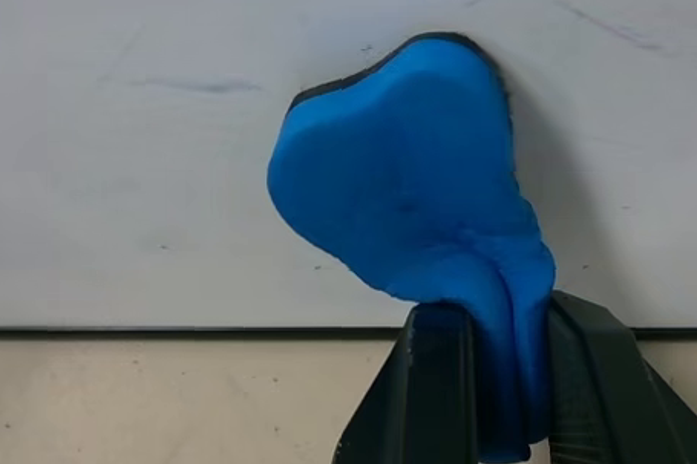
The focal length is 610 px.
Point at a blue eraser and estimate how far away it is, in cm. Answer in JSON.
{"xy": [394, 161], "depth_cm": 8.4}
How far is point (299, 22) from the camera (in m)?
0.083
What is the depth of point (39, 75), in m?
0.089
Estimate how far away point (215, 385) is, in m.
0.144
